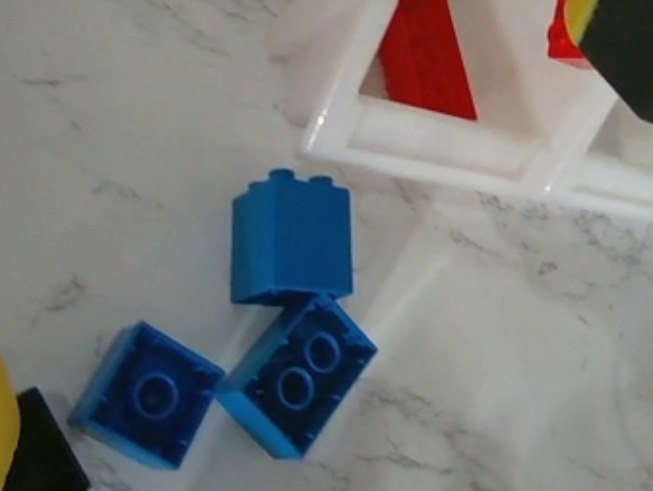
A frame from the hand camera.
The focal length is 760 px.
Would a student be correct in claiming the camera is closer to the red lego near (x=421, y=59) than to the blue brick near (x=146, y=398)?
no

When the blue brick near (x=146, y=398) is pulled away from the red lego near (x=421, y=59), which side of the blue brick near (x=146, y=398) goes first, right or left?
left

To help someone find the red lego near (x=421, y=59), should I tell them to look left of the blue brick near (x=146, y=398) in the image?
no

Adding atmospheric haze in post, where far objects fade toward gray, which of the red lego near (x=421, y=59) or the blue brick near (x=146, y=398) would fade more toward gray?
the red lego

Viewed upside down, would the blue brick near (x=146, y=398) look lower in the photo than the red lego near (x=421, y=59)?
no

